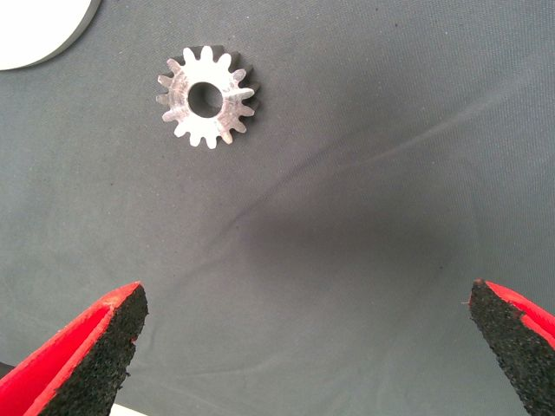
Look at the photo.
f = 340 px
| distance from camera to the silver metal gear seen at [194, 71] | 13.1cm. |
